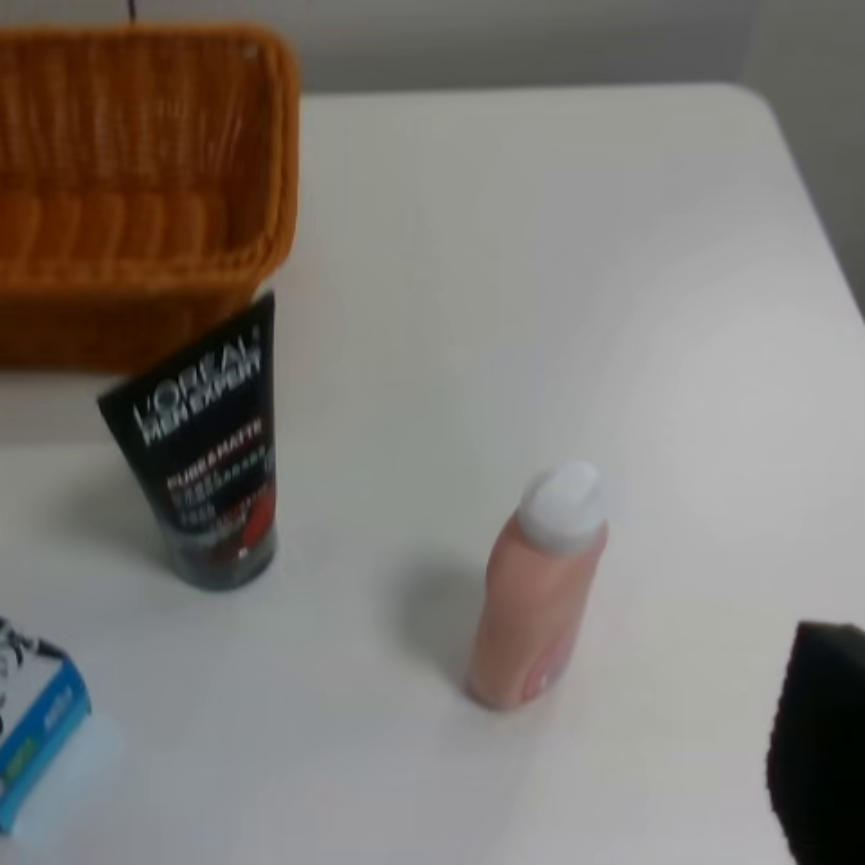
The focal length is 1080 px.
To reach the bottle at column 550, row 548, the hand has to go right.
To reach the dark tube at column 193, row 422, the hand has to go left.
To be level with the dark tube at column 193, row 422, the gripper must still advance 10.9 inches.
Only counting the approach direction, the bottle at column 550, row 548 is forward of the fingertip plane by 8.9 inches.
